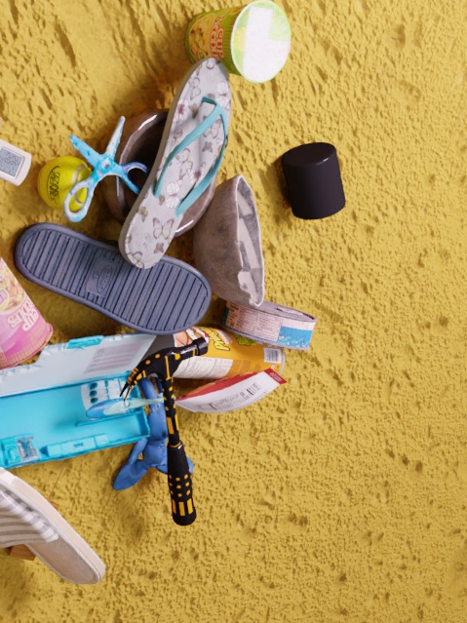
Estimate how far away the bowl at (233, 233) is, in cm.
119.8
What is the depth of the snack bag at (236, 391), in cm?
124.0
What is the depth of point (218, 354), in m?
1.22
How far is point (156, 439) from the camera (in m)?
1.21
